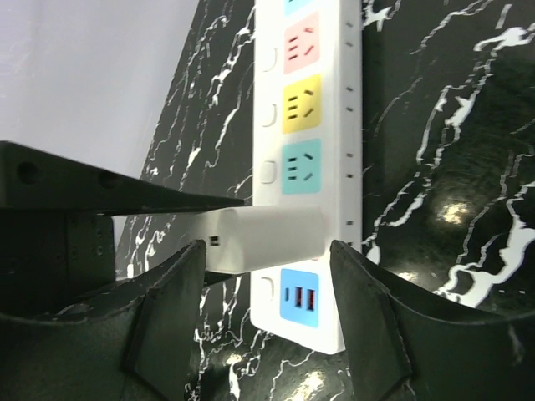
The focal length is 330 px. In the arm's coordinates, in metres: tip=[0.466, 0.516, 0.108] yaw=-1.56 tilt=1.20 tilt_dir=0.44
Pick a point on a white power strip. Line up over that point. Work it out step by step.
White power strip: at (307, 154)
Where the gripper would land: (368, 247)
Error right in the picture ≈ -0.020 m
Error up in the picture ≈ 0.059 m
Picture right, in the arm's axes = (cos(yaw), sin(yaw)) = (cos(-1.56), sin(-1.56)) = (0.011, -1.000)
Picture up, in the arm's axes = (-sin(yaw), cos(yaw)) = (1.000, 0.011)
Move = error right · picture right + error up · picture up = -0.020 · (0.011, -1.000) + 0.059 · (1.000, 0.011) = (0.059, 0.021) m
Target = tip + move = (0.466, 0.516) + (0.059, 0.021) = (0.525, 0.537) m
Length of the move = √(0.059² + 0.021²) = 0.063 m
Lined up before moving (within 0.02 m)? 0.063 ≥ 0.02, so no
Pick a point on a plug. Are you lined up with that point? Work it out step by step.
Plug: at (247, 238)
Where the gripper would land: (368, 247)
Error right in the picture ≈ -0.010 m
Error up in the picture ≈ 0.004 m
Picture right, in the arm's axes = (cos(yaw), sin(yaw)) = (cos(-1.56), sin(-1.56)) = (0.011, -1.000)
Picture up, in the arm's axes = (-sin(yaw), cos(yaw)) = (1.000, 0.011)
Move = error right · picture right + error up · picture up = -0.010 · (0.011, -1.000) + 0.004 · (1.000, 0.011) = (0.004, 0.010) m
Target = tip + move = (0.466, 0.516) + (0.004, 0.010) = (0.470, 0.526) m
Length of the move = √(0.004² + 0.010²) = 0.011 m
Lined up (within 0.02 m)? 0.011 < 0.02, so yes
